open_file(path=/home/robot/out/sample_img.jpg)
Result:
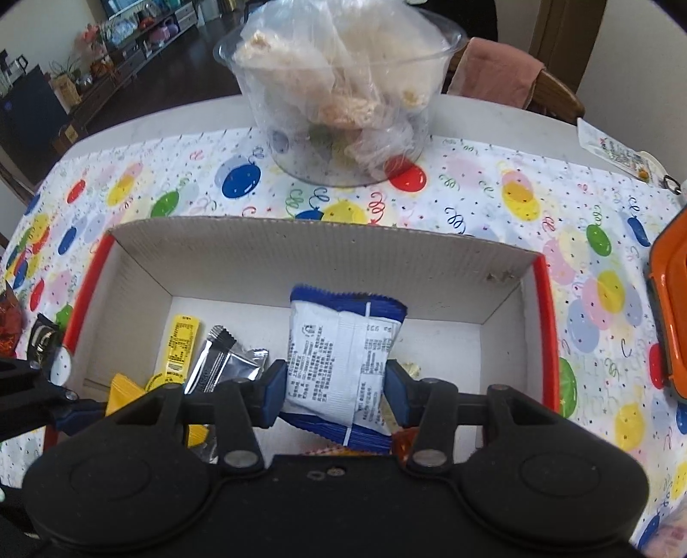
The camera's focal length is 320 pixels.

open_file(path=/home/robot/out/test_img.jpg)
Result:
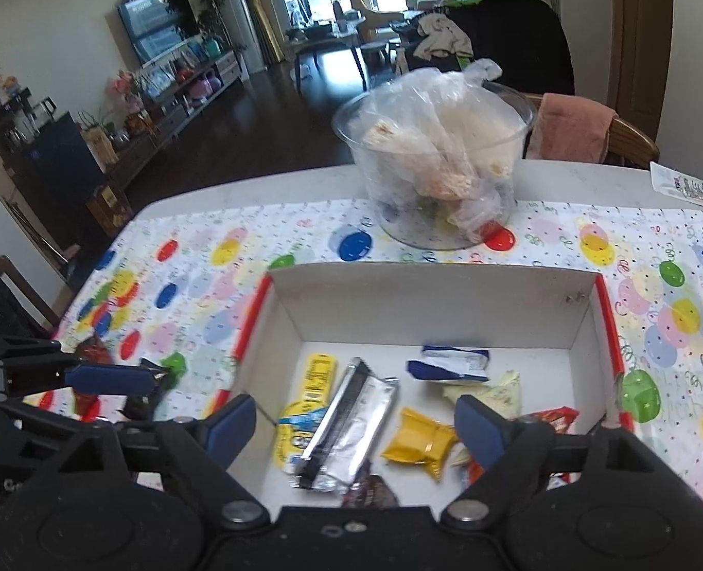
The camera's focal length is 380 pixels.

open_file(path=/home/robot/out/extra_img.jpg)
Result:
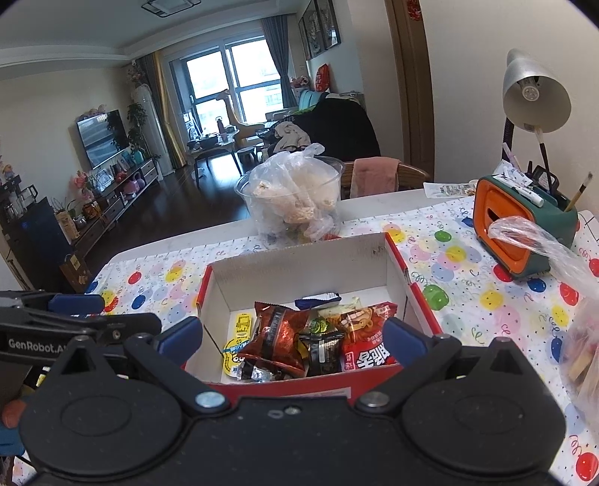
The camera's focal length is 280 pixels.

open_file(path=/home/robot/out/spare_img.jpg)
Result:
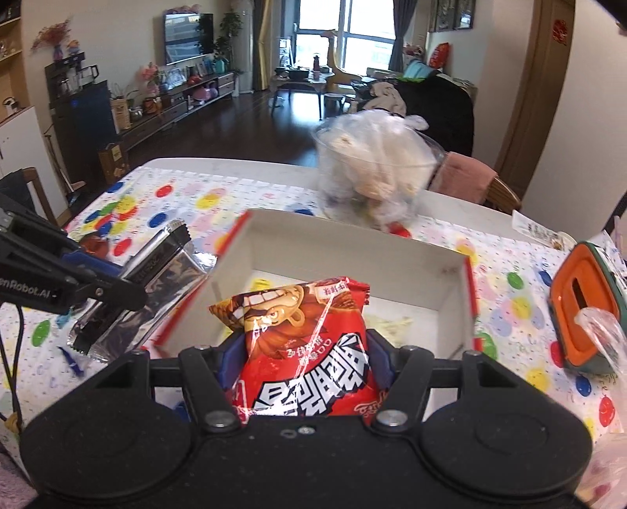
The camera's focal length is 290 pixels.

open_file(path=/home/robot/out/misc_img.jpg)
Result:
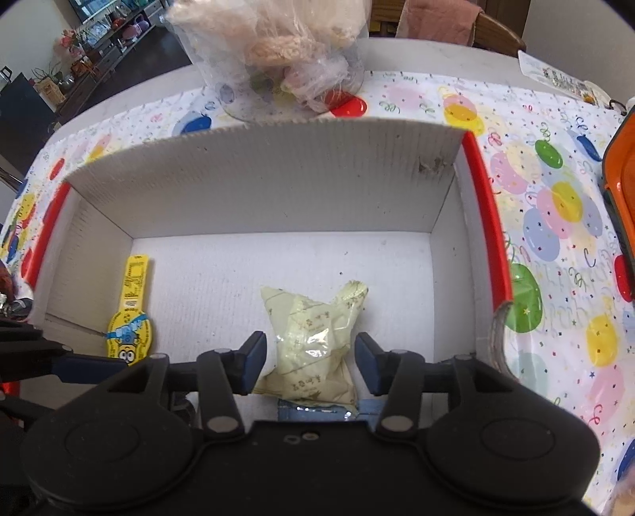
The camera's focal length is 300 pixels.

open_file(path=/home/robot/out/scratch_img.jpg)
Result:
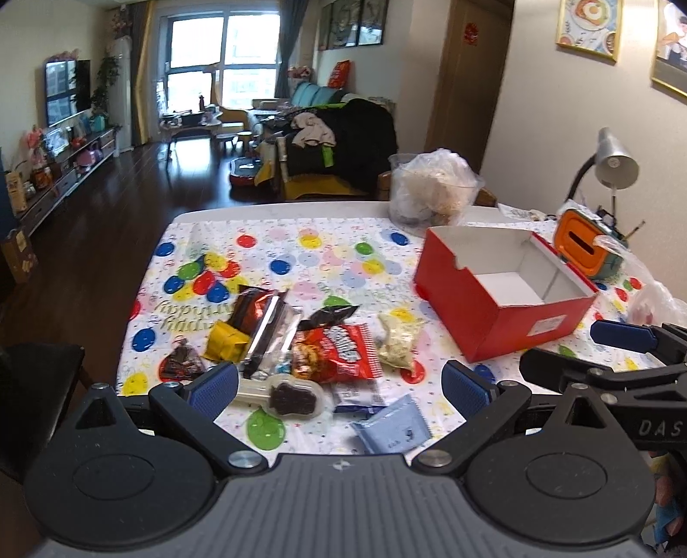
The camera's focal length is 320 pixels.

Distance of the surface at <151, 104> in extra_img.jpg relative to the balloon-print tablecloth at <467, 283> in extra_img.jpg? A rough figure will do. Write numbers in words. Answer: five hundred three centimetres
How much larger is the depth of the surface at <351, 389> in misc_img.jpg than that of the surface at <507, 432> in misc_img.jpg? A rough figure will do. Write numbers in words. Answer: eleven centimetres
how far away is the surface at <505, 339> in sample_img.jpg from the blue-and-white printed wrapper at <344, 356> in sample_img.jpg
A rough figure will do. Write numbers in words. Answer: twelve centimetres
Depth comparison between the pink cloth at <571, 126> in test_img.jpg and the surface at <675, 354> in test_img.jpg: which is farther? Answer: the pink cloth at <571, 126> in test_img.jpg
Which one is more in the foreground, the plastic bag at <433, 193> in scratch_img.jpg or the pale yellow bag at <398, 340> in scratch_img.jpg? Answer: the pale yellow bag
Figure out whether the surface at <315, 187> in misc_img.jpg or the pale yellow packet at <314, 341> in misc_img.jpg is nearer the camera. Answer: the pale yellow packet at <314, 341> in misc_img.jpg
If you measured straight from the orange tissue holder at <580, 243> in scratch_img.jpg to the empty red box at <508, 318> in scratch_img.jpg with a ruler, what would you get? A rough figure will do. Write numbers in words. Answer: fifty-three centimetres
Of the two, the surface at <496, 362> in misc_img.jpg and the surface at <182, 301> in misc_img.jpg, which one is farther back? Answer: the surface at <182, 301> in misc_img.jpg
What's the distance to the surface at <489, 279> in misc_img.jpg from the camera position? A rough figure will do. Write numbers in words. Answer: ten centimetres
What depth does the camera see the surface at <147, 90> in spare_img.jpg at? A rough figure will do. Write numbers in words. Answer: two hundred forty-four centimetres
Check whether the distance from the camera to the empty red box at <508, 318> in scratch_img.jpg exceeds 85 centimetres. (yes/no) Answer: no
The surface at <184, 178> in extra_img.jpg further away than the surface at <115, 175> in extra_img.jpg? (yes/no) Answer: yes
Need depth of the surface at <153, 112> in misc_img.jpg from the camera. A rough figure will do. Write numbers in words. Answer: thirty-four centimetres
